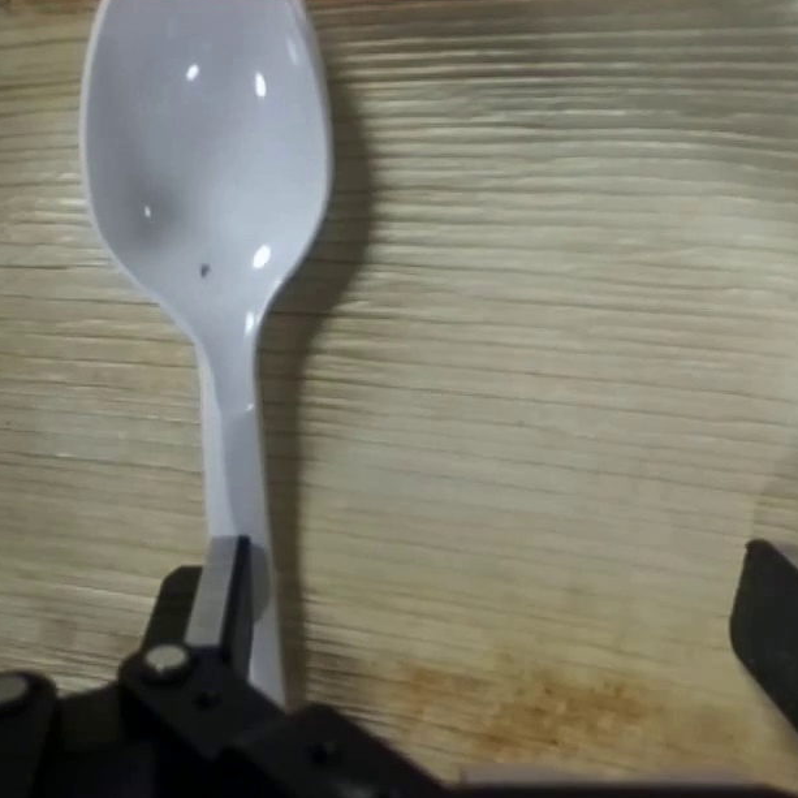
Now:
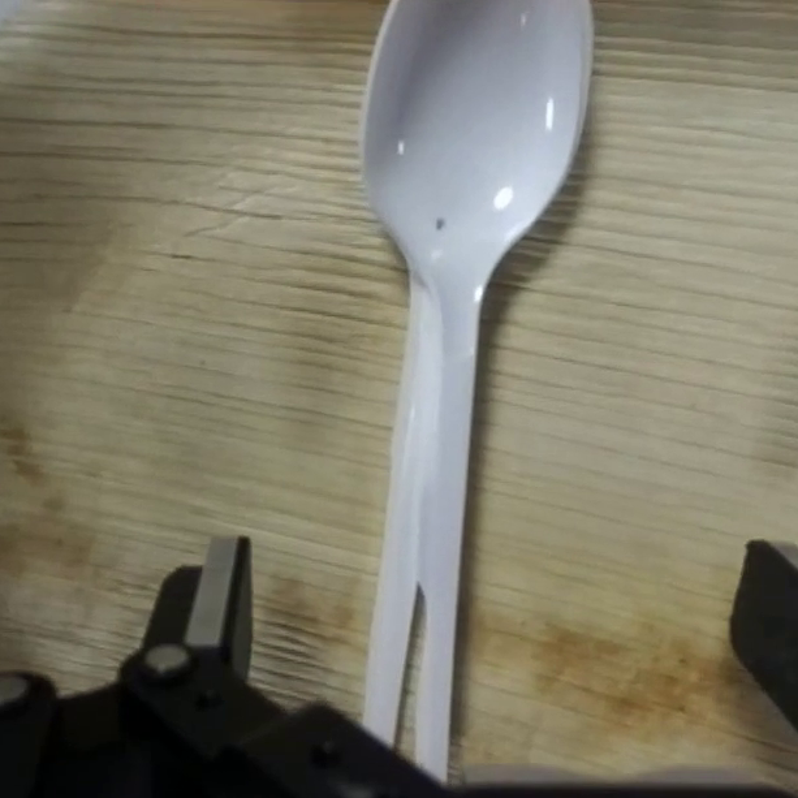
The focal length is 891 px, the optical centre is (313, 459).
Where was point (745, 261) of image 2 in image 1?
[554, 262]
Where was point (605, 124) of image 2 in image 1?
[382, 132]
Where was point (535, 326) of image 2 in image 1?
[343, 353]
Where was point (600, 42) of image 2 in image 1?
[360, 46]
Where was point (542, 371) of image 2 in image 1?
[357, 400]
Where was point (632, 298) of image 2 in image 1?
[441, 314]
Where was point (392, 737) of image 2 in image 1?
hidden
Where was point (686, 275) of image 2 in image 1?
[495, 283]
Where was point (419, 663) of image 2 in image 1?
hidden
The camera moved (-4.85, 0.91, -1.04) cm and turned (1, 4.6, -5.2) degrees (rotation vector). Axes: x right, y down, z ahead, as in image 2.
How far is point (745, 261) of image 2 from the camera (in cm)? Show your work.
Match in image 1: (554, 262)
Lens distortion: small
Without the rotation = (554, 262) rotated by (-1, -4.6, 5.2) degrees = (494, 301)
Disparity in x = 494 - 745 = -251 px
Pixels from centre = 494 - 313 = 181 px
Depth = (focal length * move right - pixels from centre * move ahead) / disparity = (891 * (-4.85) - 181 * (-1.04)) / (-251) = (-4321.35 - (-188.24)) / (-251) = -4133.11 / (-251) = 16.5 cm
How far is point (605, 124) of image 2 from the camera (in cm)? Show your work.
Match in image 1: (382, 132)
Lens distortion: small
Without the rotation = (382, 132) rotated by (-1, -4.6, 5.2) degrees = (339, 155)
Disparity in x = 339 - 605 = -266 px
Pixels from centre = 339 - 313 = 26 px
Depth = (focal length * move right - pixels from centre * move ahead) / disparity = (891 * (-4.85) - 26 * (-1.04)) / (-266) = (-4321.35 - (-27.04)) / (-266) = -4294.31 / (-266) = 16.1 cm
